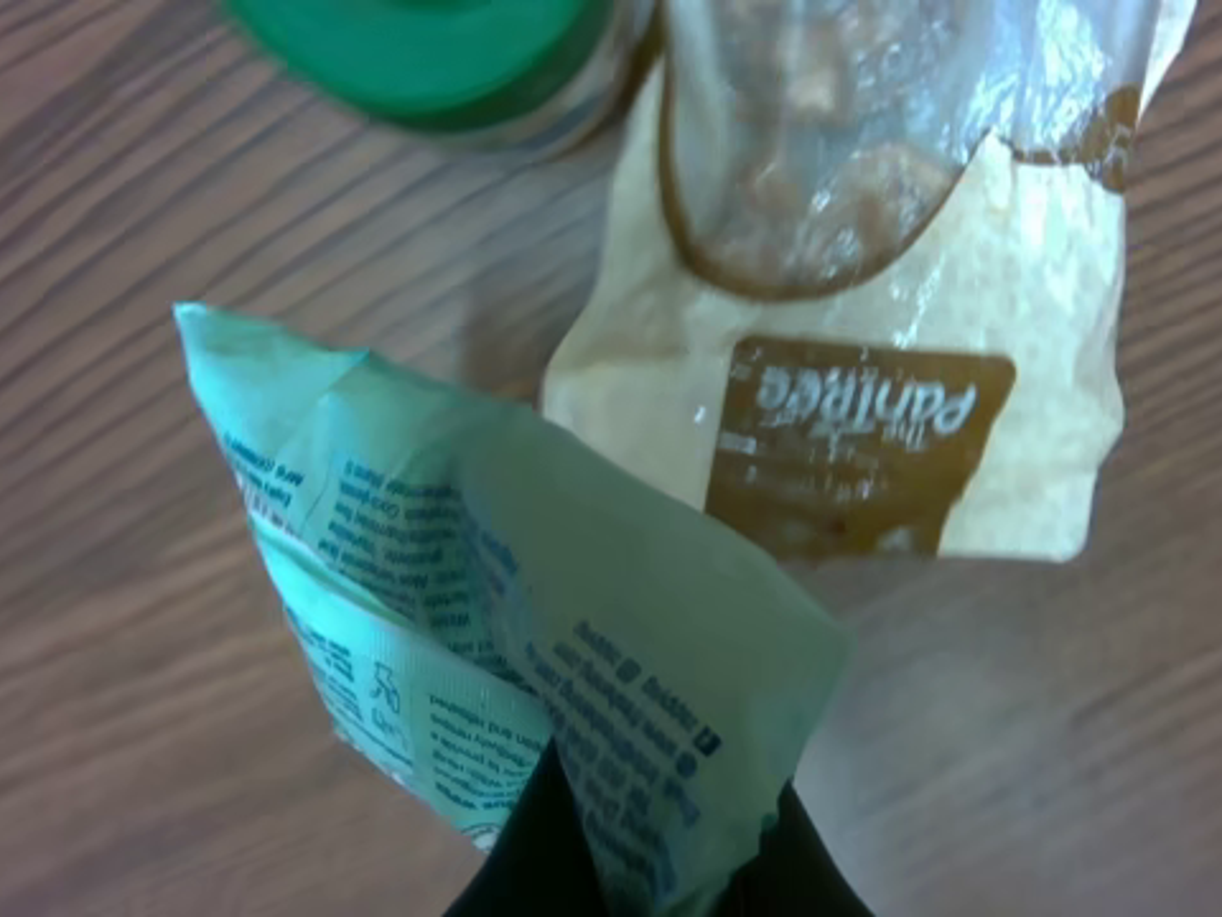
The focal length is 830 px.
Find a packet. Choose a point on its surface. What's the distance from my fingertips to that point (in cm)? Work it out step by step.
Where the fingertips would meet: pixel (685, 758), depth ~ 9.5 cm
Packet: pixel (833, 365), depth ~ 20.0 cm
Forward = object depth - fingertip depth = 20.0 - 9.5 = 10.5 cm
Right of the fingertips ~ 3.6 cm
Down from the fingertips ~ -5.6 cm
Distance = sqrt(forward**2 + right**2 + down**2) = sqrt(10.5**2 + 3.6**2 + (-5.6)**2) = 12.4 cm
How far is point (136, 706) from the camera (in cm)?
24.1
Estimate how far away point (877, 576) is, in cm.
23.8
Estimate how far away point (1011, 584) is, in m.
0.240
